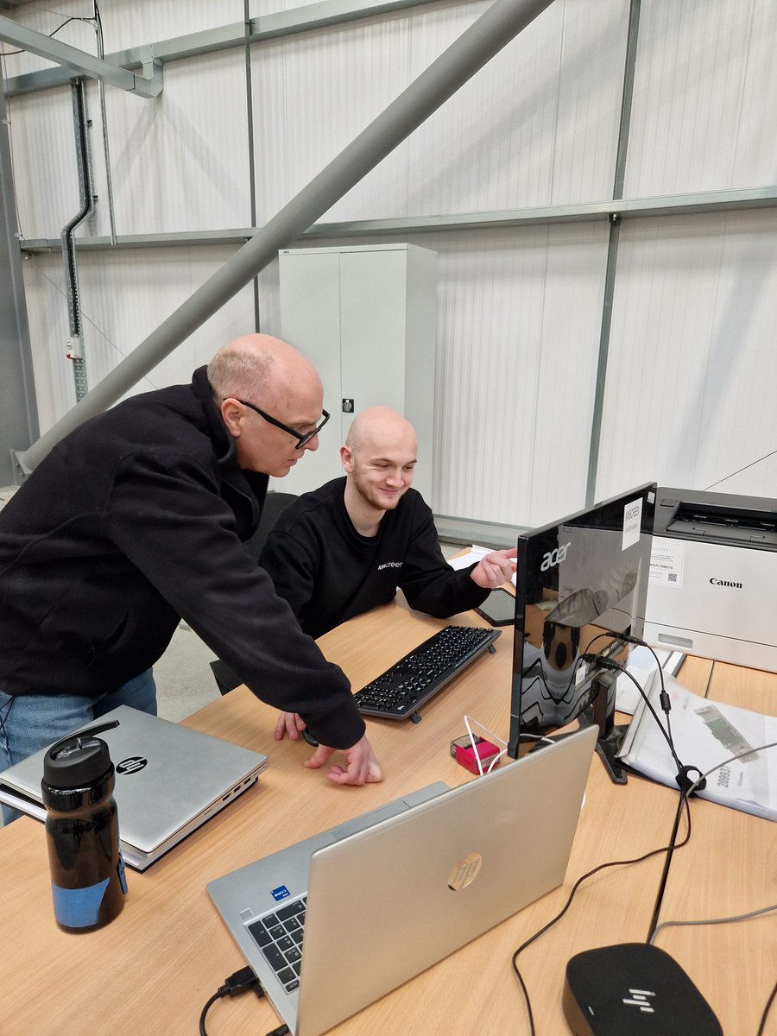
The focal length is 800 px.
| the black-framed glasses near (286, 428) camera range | 1303 mm |
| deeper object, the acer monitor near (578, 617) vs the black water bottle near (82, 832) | The acer monitor |
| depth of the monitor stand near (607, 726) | 1274 mm |
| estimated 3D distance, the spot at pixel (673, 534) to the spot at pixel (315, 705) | 833 mm |
